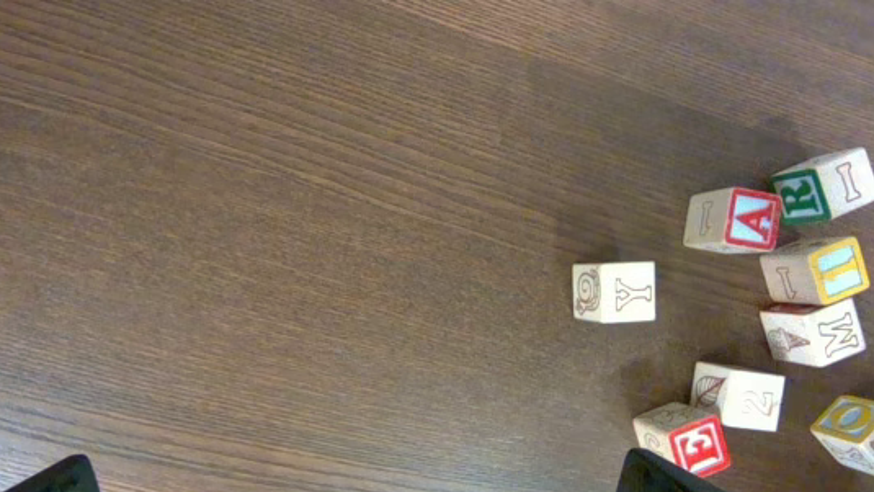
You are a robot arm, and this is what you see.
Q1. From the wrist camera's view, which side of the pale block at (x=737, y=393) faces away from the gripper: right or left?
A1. right

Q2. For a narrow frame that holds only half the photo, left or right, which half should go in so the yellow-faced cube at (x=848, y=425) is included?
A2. right

